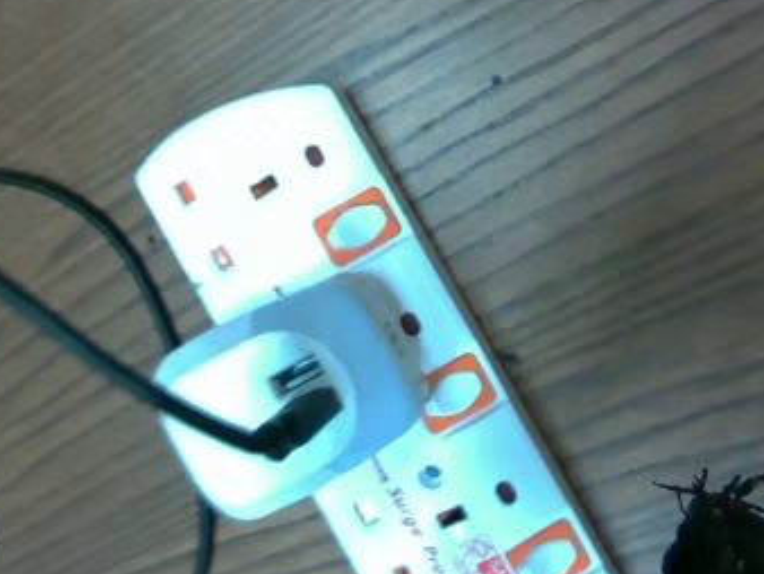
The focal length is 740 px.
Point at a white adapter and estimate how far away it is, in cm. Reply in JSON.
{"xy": [308, 344], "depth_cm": 17.8}
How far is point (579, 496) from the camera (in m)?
0.225
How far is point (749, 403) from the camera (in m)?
0.208
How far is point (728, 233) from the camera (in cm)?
20.4
